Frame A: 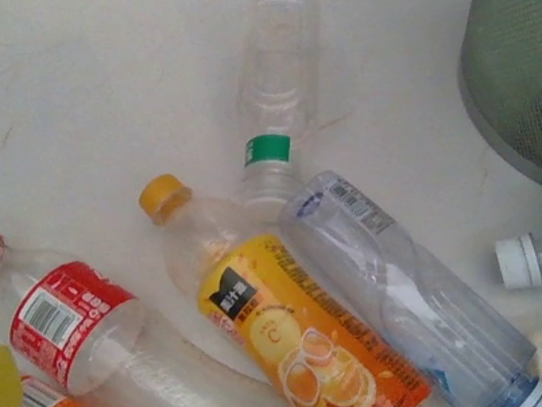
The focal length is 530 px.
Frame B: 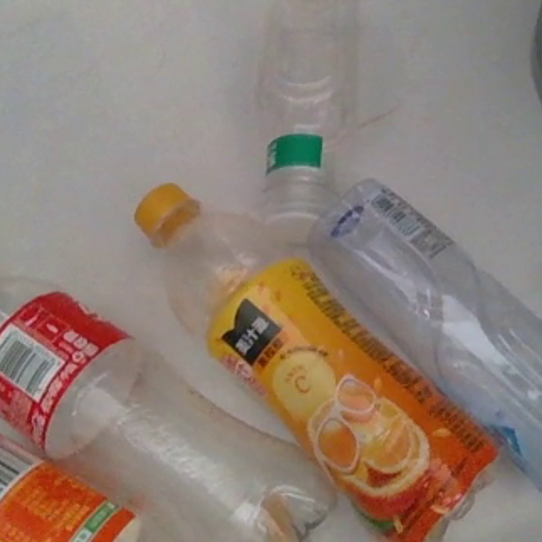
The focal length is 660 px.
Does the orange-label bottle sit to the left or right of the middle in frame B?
right
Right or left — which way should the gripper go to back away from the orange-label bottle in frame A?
left
